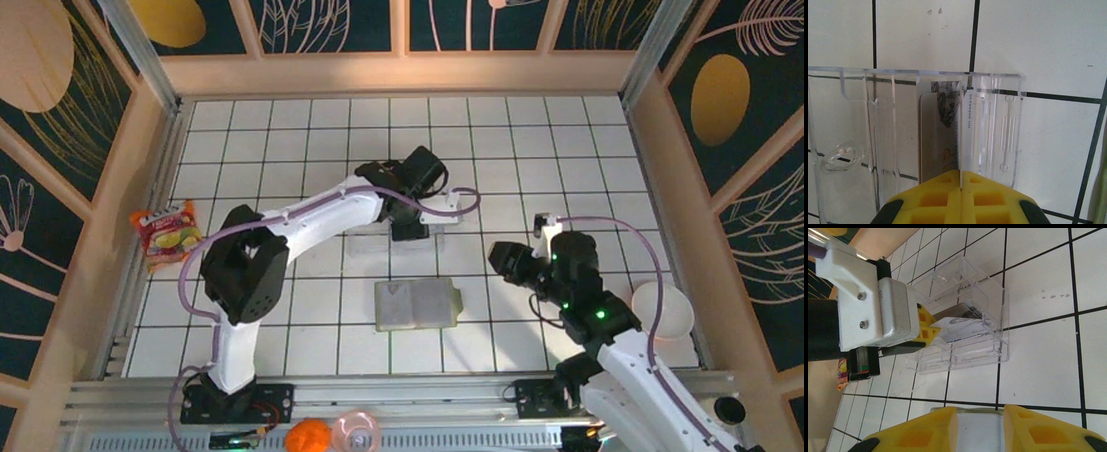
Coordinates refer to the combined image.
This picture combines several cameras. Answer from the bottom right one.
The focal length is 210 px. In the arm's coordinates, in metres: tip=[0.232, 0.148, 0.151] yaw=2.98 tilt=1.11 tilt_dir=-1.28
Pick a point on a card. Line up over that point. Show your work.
Card: at (960, 324)
Going straight down, the gripper lands at: (1082, 429)
Gap right in the picture ≈ -0.094 m
Gap up in the picture ≈ 0.121 m
Picture right, in the arm's axes = (cos(yaw), sin(yaw)) = (cos(2.98), sin(2.98)) = (-0.987, 0.161)
Picture up, in the arm's axes = (-sin(yaw), cos(yaw)) = (-0.161, -0.987)
Move = gap right · picture right + gap up · picture up = -0.094 · (-0.987, 0.161) + 0.121 · (-0.161, -0.987) = (0.073, -0.135) m
Goal = tip + move = (0.232, 0.148) + (0.073, -0.135) = (0.305, 0.013) m
Length of the move = √(0.073² + (-0.135)²) = 0.153 m
Lined up to begin with (within 0.02 m)? 0.153 ≥ 0.02, so no
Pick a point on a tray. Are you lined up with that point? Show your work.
Tray: at (980, 354)
Going straight down, the gripper lands at: (1082, 429)
Gap right in the picture ≈ -0.114 m
Gap up in the picture ≈ 0.106 m
Picture right, in the arm's axes = (cos(yaw), sin(yaw)) = (cos(2.98), sin(2.98)) = (-0.987, 0.161)
Picture up, in the arm's axes = (-sin(yaw), cos(yaw)) = (-0.161, -0.987)
Move = gap right · picture right + gap up · picture up = -0.114 · (-0.987, 0.161) + 0.106 · (-0.161, -0.987) = (0.095, -0.123) m
Goal = tip + move = (0.232, 0.148) + (0.095, -0.123) = (0.327, 0.025) m
Length of the move = √(0.095² + (-0.123)²) = 0.155 m
Lined up (within 0.02 m)? 0.155 ≥ 0.02, so no
